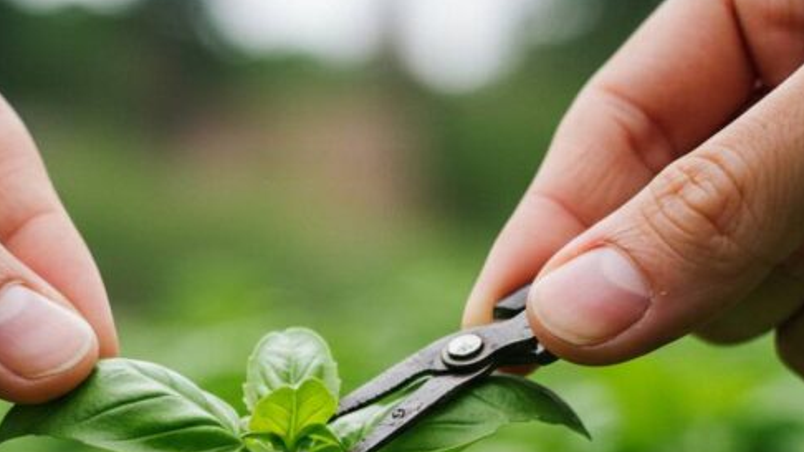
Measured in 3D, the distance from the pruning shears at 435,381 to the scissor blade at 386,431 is 0.015 meters.
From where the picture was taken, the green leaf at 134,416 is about 0.290 meters away.
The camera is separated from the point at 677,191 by 0.316 meters.
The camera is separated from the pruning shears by 0.305 meters.
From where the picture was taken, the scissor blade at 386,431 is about 0.294 meters away.
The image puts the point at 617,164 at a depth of 0.405 meters.
